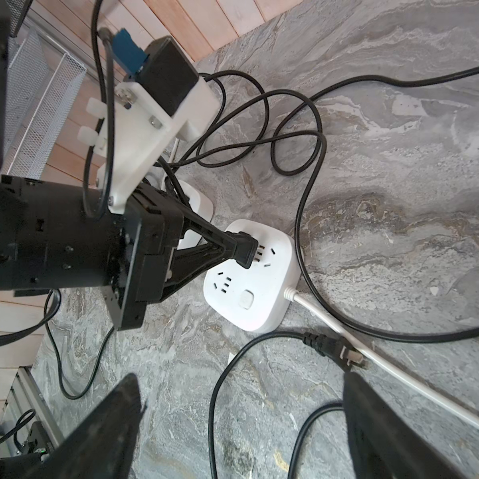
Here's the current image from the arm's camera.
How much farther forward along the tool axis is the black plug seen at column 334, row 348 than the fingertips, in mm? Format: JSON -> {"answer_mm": 89}
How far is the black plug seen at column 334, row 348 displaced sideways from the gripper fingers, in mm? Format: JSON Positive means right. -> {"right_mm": 70}
